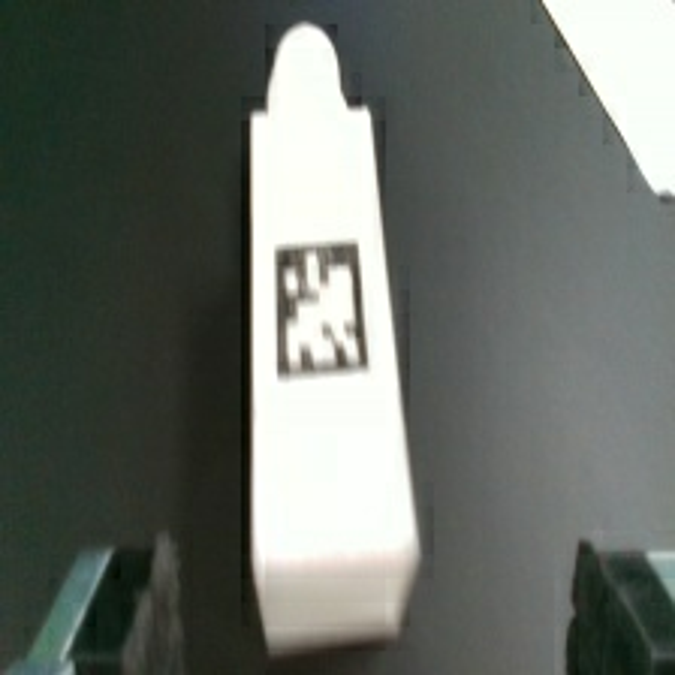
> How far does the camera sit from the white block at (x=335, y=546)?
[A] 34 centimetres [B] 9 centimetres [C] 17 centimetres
B
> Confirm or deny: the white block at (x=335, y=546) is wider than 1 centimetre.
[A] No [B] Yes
B
